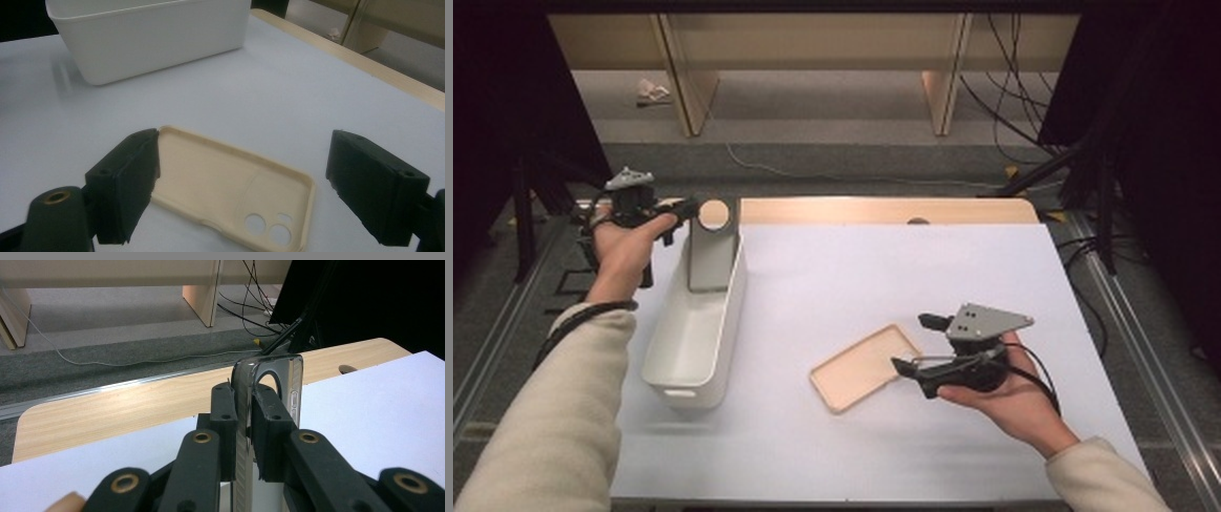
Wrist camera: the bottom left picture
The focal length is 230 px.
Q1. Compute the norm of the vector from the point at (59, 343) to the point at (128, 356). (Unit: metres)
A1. approximately 0.43 meters

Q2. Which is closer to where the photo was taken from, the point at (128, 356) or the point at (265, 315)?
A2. the point at (128, 356)

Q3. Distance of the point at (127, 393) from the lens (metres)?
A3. approximately 0.34 meters

